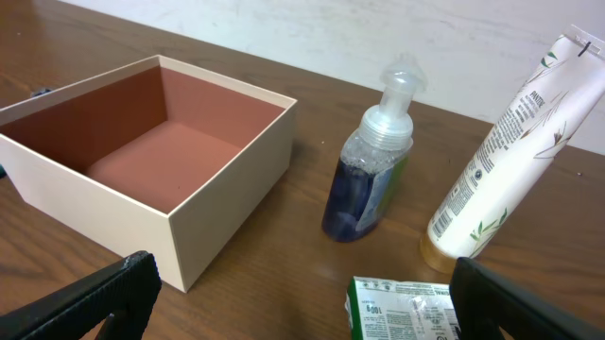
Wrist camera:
(1) From this camera angle, which side of the green-and-white packet located at (x=400, y=311) should you avoid searching to find the white tube: right or left?
Solution: Left.
(2) If one person said the white tube is left of the green-and-white packet located at (x=400, y=311) and another said the green-and-white packet located at (x=400, y=311) is left of the white tube, which claim would be right, the first claim or the second claim?
Solution: The second claim.
(3) Treated as a south-up map, would the green-and-white packet located at (x=400, y=311) lie to the south of the white tube?
Solution: No.
(4) If this picture were rotated 90 degrees counterclockwise, which of the white tube or the green-and-white packet located at (x=400, y=311) would be further left?
Solution: The white tube.
